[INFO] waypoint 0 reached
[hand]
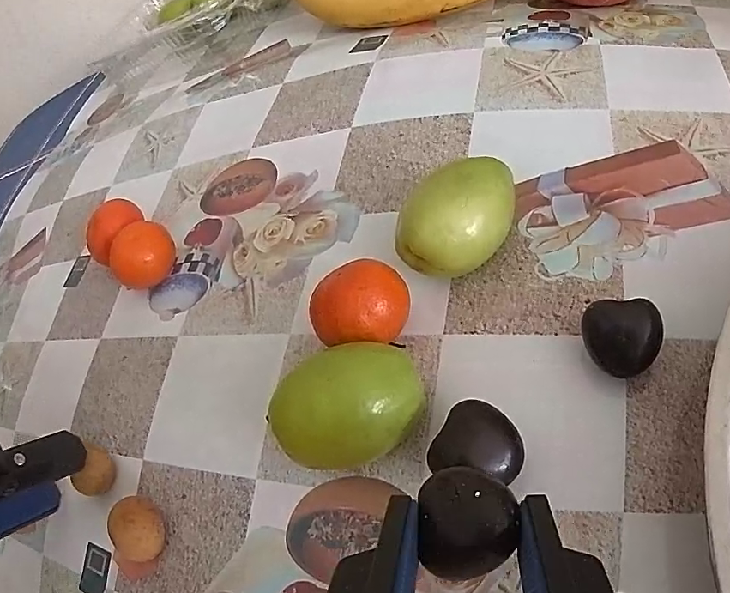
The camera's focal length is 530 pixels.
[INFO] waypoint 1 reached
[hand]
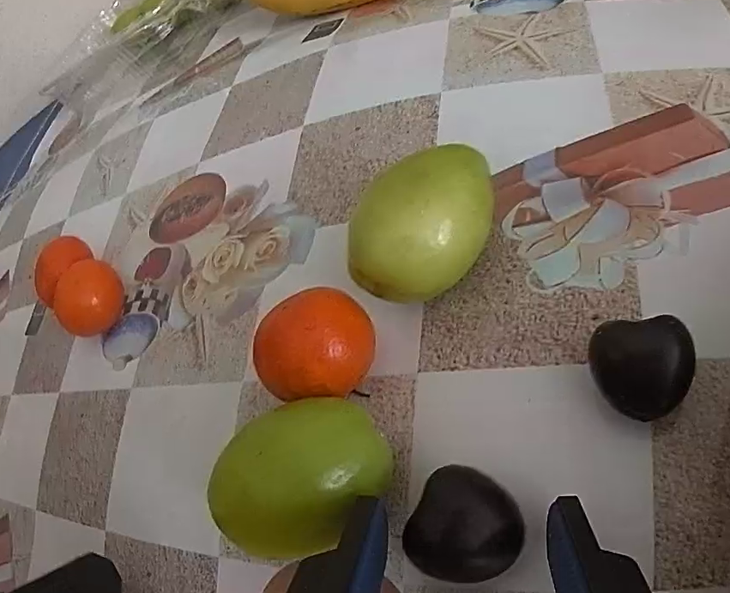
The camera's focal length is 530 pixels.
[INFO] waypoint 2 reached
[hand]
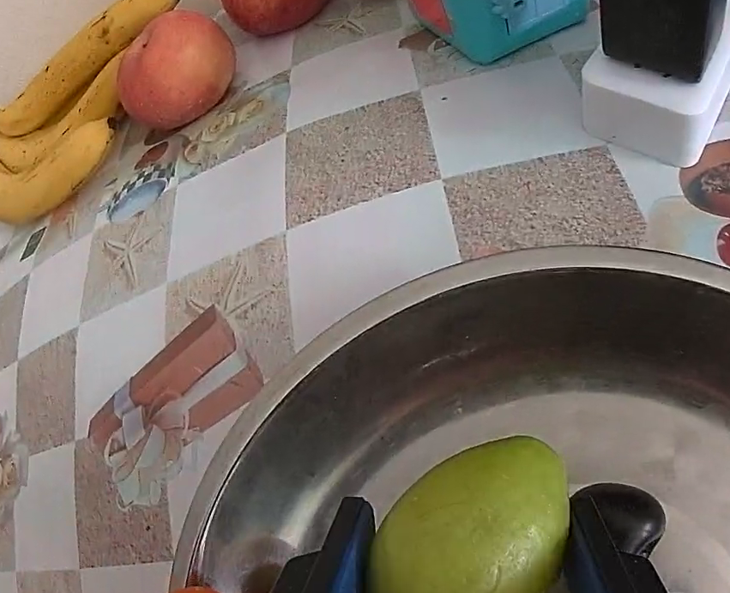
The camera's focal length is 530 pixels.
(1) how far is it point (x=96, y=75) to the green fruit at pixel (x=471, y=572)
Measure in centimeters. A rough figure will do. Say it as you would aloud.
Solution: Thirty-eight centimetres.
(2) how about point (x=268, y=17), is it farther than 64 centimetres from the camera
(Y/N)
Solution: N.
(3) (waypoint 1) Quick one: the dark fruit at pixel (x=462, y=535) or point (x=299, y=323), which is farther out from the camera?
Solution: Point (x=299, y=323).
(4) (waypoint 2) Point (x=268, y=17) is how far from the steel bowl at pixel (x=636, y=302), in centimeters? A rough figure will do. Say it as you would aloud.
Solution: Twenty-seven centimetres.
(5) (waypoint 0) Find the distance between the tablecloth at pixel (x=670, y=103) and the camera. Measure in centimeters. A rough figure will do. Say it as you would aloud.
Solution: Twenty-one centimetres.
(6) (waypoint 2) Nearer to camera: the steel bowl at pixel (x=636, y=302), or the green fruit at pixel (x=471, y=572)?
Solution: The green fruit.
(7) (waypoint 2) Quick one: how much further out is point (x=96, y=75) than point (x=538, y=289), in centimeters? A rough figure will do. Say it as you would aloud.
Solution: Nineteen centimetres.
